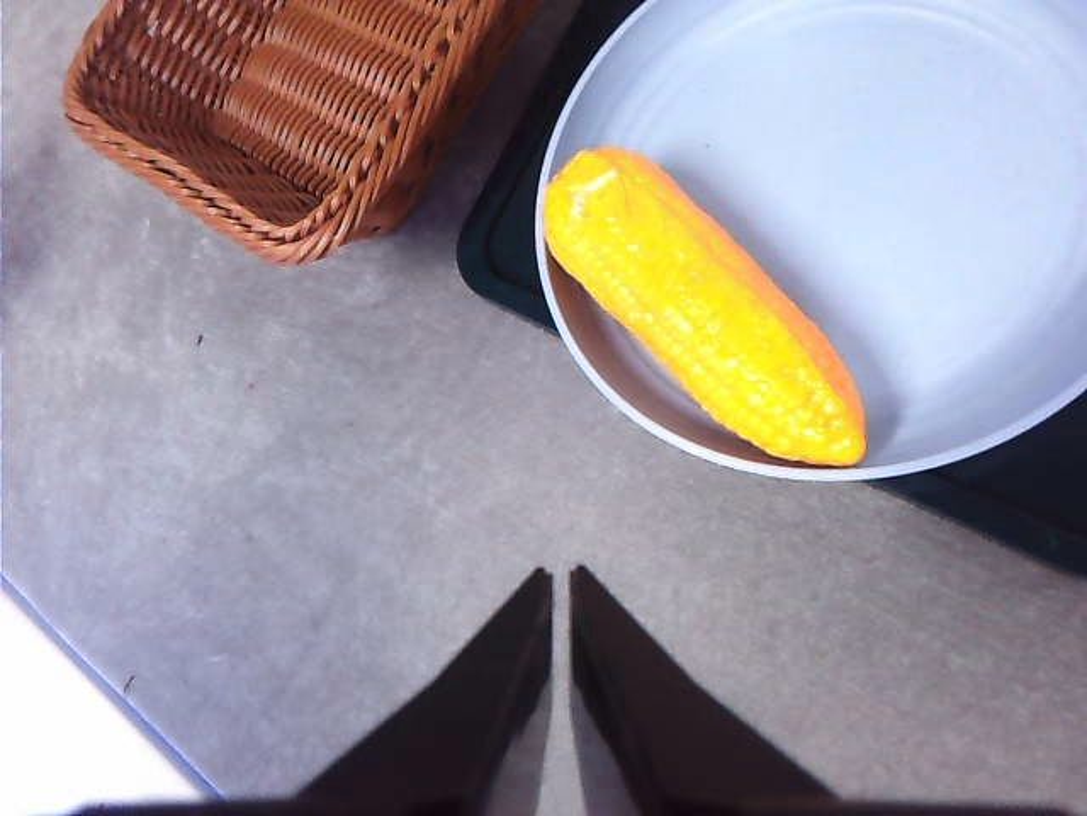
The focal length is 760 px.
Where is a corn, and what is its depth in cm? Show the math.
Pixel: (666, 271)
Edges: (564, 167), (855, 462)
Size in the image = √((855 − 564)² + (462 − 167)²) = 414 px
Physical size ≈ 13.0 cm
Distance from the camera = focal length × physical size / size in the image = 760 × 13.0 / 414 = 23.9 cm
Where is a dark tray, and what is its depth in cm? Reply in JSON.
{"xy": [1021, 492], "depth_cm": 23.1}
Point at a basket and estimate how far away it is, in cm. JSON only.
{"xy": [296, 119], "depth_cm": 35.5}
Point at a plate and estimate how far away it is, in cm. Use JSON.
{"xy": [889, 152], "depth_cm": 26.4}
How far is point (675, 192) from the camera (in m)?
0.254
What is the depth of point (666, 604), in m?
0.264
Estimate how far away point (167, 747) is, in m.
0.324
